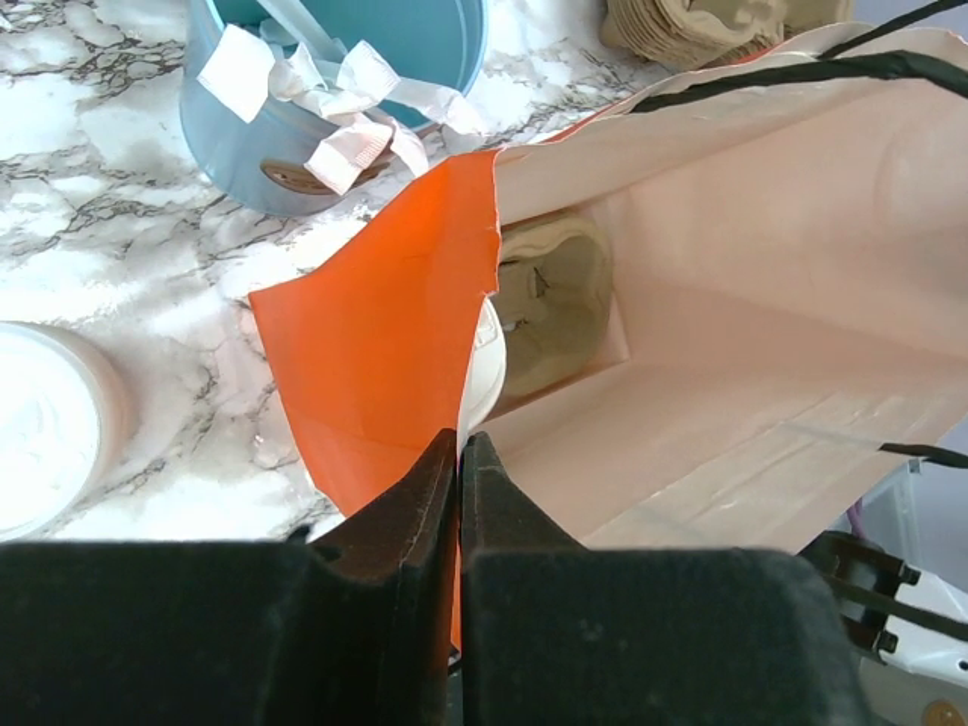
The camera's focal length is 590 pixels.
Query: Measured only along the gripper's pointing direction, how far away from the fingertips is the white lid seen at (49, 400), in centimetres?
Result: 7.2 centimetres
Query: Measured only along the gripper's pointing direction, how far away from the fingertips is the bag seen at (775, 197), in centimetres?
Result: 14.6 centimetres
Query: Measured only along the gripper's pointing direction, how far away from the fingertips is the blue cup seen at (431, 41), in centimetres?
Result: 19.9 centimetres
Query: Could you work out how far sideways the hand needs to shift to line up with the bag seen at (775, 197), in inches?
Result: 5.3 inches right
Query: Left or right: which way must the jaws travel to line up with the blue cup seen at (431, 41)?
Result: Left
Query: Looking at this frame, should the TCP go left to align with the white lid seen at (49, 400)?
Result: Yep
